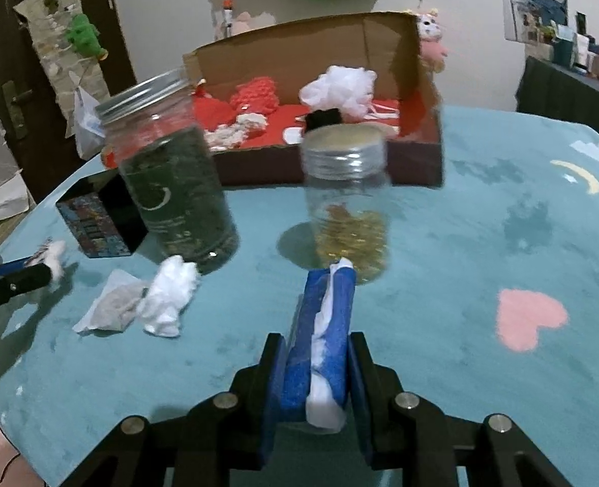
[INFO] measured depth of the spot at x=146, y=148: 14.5 centimeters
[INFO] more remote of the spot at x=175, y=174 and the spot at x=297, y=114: The spot at x=297, y=114
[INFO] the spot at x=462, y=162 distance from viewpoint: 25.4 centimeters
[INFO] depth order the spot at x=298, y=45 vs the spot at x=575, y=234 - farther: The spot at x=298, y=45
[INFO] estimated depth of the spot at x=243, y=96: 41.5 centimeters
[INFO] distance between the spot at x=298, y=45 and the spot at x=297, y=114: 11.5 centimeters
